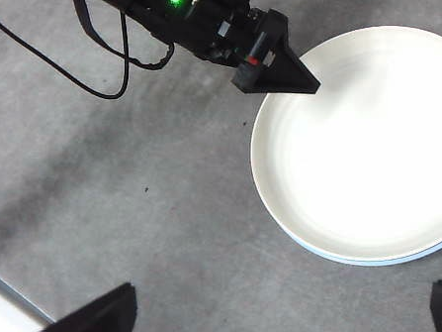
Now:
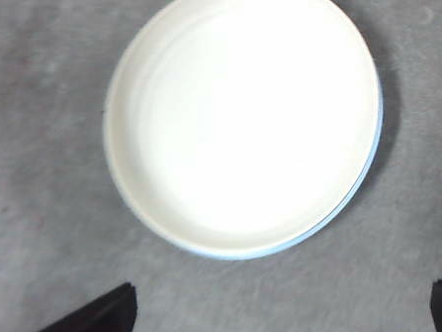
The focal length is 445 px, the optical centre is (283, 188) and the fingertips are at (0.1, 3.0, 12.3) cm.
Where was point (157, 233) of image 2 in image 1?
[278, 229]
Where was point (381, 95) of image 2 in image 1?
out of view
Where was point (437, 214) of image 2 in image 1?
out of view
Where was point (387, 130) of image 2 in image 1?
out of view
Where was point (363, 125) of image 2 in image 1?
out of view
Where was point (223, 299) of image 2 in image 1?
[325, 301]
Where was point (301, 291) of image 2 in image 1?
[400, 309]
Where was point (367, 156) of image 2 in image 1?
out of view
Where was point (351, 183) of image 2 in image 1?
out of view
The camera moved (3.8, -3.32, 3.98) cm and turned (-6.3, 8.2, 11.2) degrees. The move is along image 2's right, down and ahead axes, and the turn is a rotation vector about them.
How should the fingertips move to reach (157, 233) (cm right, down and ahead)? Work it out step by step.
Same point in image 1: (278, 229)
Lens distortion: small
Corrected for the turn = (278, 229) rotated by (6.3, -8.2, -11.2) degrees = (218, 187)
Shift in x = 218 − 157 = 61 px
Pixels from centre = 218 − 283 = -65 px
Depth = (focal length × move right − pixels from centre × move ahead) / shift = (445 × 3.8 − (-65) × 3.98) / 61 = (1691 − (-258.7)) / 61 = 1949.7 / 61 = 32.0 cm
Right of the camera = (x − centre x) × depth / focal length = (157 − 283) × 32.0 / 445 = -9.1 cm
Down from the camera = (y − centre y) × depth / focal length = (233 − 188) × 32.0 / 445 = 3.2 cm
From the fingertips = (right, down, depth) − fingertips = (-9.1, 3.2, 32.0) − (0.1, 3.0, 12.3) = (-9.2, 0.2, 19.7) cm
Between the fingers? no
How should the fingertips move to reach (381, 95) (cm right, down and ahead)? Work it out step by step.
Same point in image 1: out of view, so can't triangulate
Depth ≈ 29.8 cm
Right of the camera = (x − centre x) × depth / focal length = (381 − 283) × 29.8 / 445 = 6.6 cm
Down from the camera = (y − centre y) × depth / focal length = (95 − 188) × 29.8 / 445 = -6.2 cm
From the fingertips = (right, down, depth) − fingertips = (6.6, -6.2, 29.8) − (0.1, 3.0, 12.3) = (6.5, -9.2, 17.5) cm
Between the fingers? no
